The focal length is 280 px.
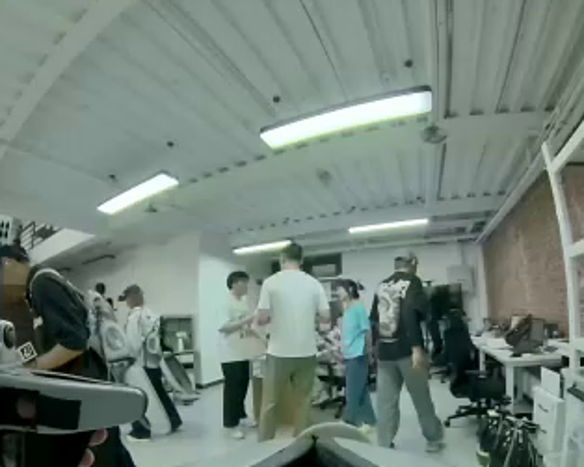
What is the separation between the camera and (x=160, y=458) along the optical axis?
1830mm

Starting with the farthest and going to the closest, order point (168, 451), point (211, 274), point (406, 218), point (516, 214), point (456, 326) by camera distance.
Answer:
point (211, 274) > point (406, 218) > point (516, 214) > point (456, 326) > point (168, 451)

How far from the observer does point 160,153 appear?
2877 mm

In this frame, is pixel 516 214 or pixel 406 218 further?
pixel 406 218

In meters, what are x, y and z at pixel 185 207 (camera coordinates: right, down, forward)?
(-1.527, -0.405, 4.040)

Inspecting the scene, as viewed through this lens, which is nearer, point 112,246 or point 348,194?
point 348,194

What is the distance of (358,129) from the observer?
2679 mm

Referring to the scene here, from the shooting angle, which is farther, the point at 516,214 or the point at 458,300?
the point at 458,300

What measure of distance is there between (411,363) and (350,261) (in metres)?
3.561

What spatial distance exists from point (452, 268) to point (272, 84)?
14.620 ft

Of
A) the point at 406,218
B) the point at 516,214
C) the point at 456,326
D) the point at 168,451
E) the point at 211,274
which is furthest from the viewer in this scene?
the point at 211,274

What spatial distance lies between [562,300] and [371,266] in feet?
11.282

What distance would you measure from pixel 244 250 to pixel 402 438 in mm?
3850

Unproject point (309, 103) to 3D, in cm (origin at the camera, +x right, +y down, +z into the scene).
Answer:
(13.2, -108.6, 233.7)

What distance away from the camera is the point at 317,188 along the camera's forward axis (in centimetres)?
385.5

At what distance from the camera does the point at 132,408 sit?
15.1cm

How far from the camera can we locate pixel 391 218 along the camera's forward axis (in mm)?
4212

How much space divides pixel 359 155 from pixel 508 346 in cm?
251.0

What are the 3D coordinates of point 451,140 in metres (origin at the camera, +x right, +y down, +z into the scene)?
(1.593, -1.024, 2.680)

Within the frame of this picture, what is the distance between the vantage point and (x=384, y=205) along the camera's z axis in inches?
173.63

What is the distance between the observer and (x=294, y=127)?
2046mm

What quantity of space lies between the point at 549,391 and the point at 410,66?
2.438m

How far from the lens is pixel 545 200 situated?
2.229m
